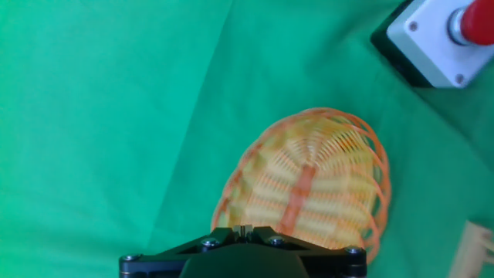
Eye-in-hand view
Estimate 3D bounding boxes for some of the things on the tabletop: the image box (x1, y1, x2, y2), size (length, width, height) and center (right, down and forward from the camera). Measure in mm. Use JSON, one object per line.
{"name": "wicker basket", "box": [212, 108, 391, 263], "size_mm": [153, 128, 39], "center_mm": [60, 36, 328]}

